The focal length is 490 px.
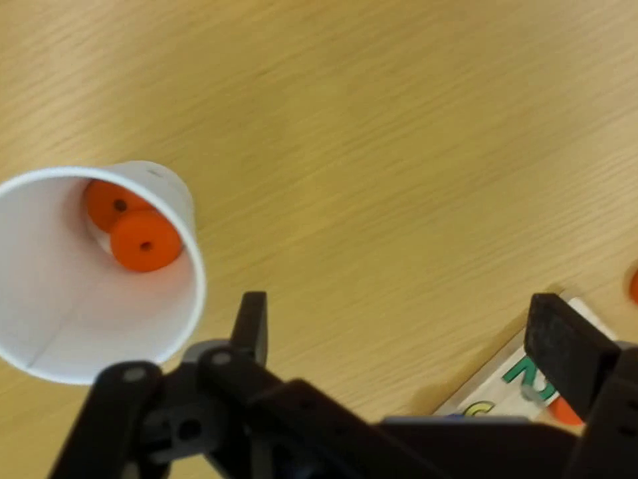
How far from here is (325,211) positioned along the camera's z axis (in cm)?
29.7

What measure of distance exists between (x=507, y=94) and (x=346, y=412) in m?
0.251

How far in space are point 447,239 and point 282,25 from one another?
0.161 meters

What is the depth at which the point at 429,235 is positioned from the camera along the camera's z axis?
310 millimetres

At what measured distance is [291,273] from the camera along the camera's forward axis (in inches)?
12.08

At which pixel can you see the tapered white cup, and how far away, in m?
(22, 266), 0.207 m

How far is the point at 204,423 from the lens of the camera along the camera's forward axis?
11.3cm

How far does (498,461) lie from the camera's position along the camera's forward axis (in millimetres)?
86

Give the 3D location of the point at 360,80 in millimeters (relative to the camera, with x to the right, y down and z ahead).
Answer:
(23, -89, 274)

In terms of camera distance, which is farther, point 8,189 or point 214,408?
point 8,189

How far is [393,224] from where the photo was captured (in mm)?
304

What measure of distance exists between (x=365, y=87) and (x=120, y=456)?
0.776ft

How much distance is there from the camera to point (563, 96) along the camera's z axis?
0.291 m

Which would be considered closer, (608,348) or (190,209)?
(608,348)

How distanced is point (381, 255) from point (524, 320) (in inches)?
4.54

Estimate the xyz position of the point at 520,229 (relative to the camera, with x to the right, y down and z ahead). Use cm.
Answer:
(12.9, -0.7, 31.6)

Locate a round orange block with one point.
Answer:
(563,410)

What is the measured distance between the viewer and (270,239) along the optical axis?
0.298 meters

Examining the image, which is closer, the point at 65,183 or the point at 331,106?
the point at 65,183
